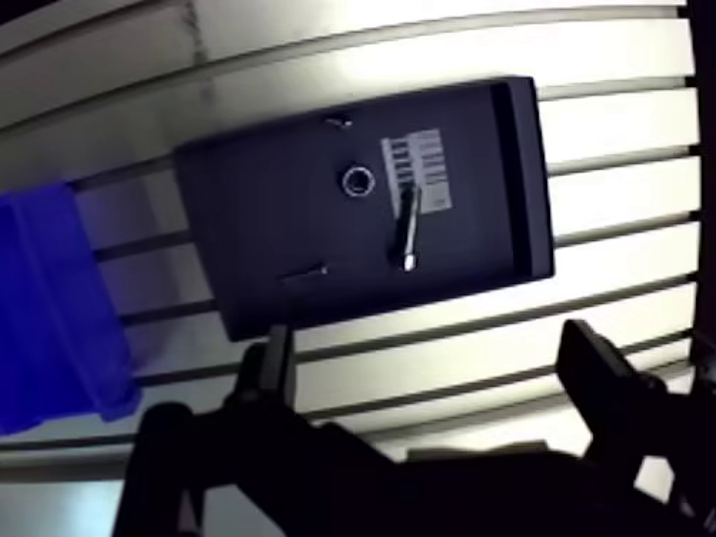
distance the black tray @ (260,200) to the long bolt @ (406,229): 90 mm
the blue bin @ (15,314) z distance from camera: 349 mm
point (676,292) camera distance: 376 mm
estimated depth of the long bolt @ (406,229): 332 mm
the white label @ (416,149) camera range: 323 mm
